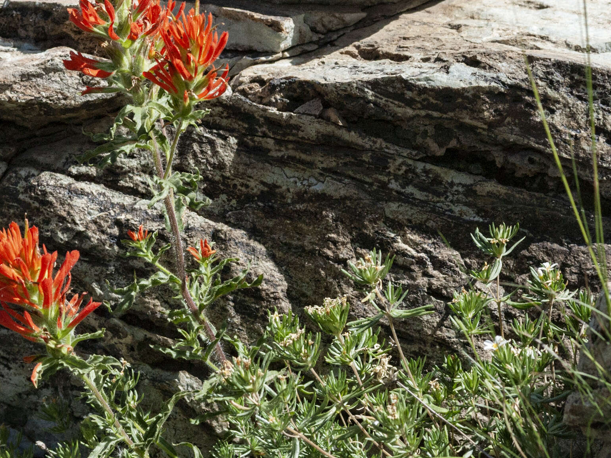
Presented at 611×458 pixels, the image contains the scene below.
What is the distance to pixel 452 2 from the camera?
4335 millimetres

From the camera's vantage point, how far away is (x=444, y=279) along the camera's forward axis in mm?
3621

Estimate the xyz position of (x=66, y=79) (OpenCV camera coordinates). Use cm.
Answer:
(-115, -72, 374)

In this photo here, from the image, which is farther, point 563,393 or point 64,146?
point 64,146

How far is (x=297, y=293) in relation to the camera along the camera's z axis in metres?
3.75

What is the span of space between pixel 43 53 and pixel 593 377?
2.85 m

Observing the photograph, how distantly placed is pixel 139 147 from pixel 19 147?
3.53 ft

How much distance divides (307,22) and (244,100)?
608 millimetres

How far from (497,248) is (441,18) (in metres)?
1.53

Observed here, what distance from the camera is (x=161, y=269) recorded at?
9.98 feet

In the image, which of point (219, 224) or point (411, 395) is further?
point (219, 224)

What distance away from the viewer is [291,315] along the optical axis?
317 centimetres

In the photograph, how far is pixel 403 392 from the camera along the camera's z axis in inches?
124

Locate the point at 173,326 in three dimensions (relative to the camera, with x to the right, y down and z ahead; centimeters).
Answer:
(-61, 45, 365)

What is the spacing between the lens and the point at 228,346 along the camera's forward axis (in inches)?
147

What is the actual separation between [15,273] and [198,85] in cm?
89

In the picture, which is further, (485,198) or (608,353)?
(485,198)

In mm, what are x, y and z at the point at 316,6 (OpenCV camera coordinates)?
(54, -1172, 4193)

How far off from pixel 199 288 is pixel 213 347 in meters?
0.24

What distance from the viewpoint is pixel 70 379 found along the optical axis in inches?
149

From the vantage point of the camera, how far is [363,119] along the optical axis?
12.2 ft
